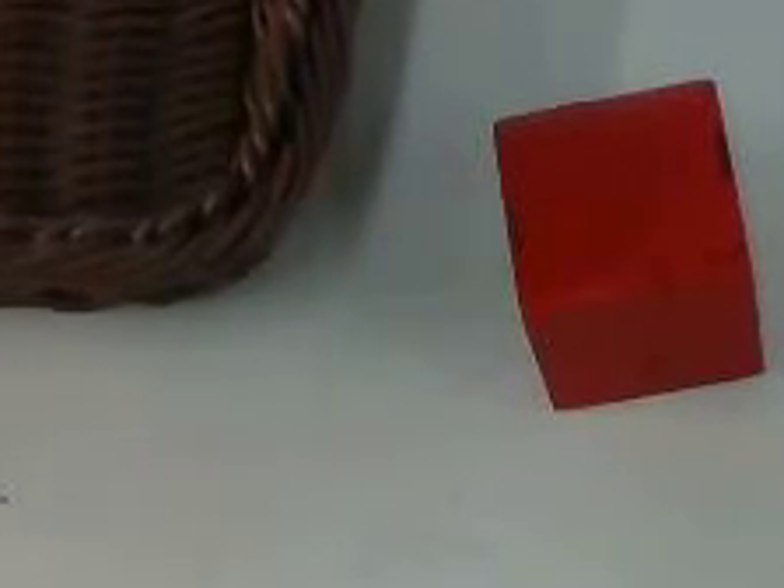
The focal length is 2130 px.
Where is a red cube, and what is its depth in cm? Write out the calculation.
Location: (624, 222)
Edge pixels: (603, 103), (655, 393)
Size in pixels = sqrt((655 - 603)^2 + (393 - 103)^2) = 295 px
Real size ≈ 6.5 cm
Distance = focal length * real size / size in pixels = 2130 * 6.5 / 295 = 46.9 cm
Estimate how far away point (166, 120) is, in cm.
50.8
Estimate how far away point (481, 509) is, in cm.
47.9
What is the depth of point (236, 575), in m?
0.479
